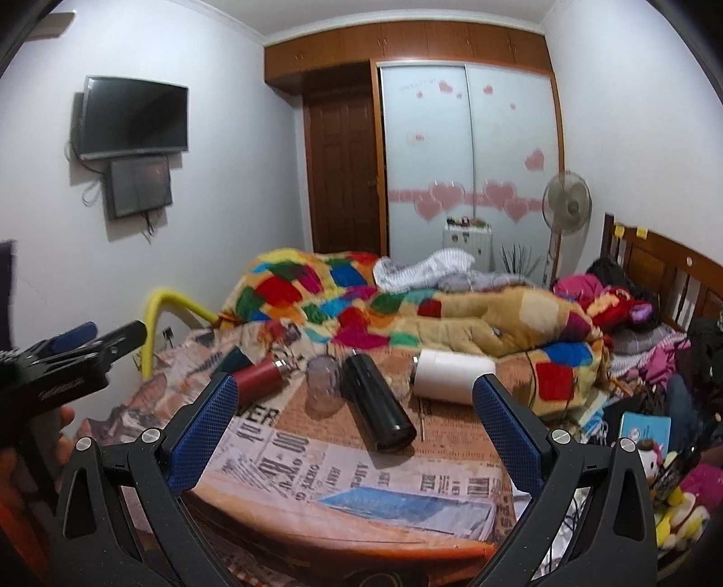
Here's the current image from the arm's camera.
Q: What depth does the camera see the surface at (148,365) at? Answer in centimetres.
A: Approximately 111.6 centimetres
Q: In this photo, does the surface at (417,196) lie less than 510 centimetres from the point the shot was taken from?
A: Yep
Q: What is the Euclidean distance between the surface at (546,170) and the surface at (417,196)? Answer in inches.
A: Approximately 45.0 inches
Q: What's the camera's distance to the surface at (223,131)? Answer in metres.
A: Approximately 1.620 metres
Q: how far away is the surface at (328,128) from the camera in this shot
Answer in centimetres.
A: Approximately 260.0 centimetres
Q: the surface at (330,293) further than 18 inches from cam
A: Yep
